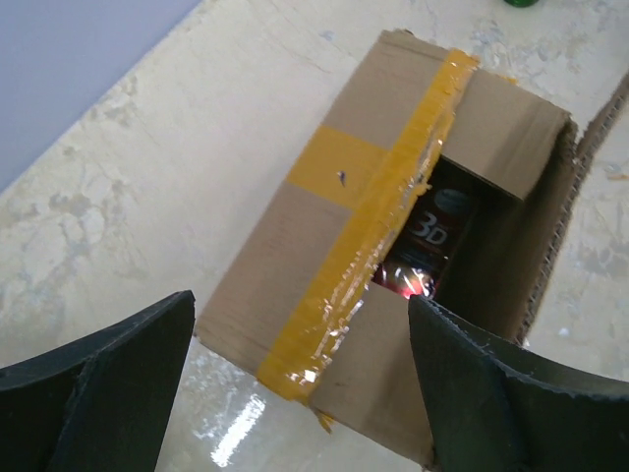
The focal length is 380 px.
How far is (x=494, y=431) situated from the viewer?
7.7 cm

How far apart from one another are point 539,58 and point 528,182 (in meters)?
0.360

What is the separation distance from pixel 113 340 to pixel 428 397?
93mm

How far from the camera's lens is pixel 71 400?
0.243 feet

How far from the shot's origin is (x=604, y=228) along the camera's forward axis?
0.422 m

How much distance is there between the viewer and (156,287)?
1.310ft

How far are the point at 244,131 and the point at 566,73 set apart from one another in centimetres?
41.9

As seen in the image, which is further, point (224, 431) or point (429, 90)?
point (224, 431)

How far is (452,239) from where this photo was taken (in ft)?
1.187

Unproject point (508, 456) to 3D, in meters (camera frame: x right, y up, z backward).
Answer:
(0.035, -0.041, -0.071)

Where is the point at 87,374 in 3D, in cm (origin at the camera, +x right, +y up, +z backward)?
(-4.9, -2.8, -7.9)

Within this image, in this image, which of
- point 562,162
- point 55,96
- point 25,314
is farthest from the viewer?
point 55,96

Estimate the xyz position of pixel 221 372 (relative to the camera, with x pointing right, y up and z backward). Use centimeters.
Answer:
(-9.7, -13.0, -37.3)

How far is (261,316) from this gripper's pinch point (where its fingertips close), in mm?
71

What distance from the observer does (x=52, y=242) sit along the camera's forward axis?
16.35 inches

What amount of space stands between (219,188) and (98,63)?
0.700 ft

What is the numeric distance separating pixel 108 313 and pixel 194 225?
12.4 cm

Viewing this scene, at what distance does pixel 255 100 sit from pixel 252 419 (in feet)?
1.183

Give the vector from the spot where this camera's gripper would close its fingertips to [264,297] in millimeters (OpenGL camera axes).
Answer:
(-23, -8, -67)

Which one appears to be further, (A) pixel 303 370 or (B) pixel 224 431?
(B) pixel 224 431

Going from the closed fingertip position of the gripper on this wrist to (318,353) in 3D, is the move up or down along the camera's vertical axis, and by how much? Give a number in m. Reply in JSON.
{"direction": "down", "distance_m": 0.037}

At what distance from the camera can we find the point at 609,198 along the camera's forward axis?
433mm

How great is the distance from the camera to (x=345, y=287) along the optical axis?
216 millimetres

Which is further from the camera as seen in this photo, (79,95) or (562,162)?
(79,95)

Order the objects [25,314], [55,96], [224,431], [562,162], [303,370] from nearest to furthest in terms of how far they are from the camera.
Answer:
[303,370]
[562,162]
[224,431]
[25,314]
[55,96]

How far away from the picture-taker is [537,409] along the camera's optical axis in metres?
0.063

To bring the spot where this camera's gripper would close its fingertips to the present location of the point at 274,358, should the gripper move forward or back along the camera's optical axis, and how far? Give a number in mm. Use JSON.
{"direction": "forward", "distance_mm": 57}
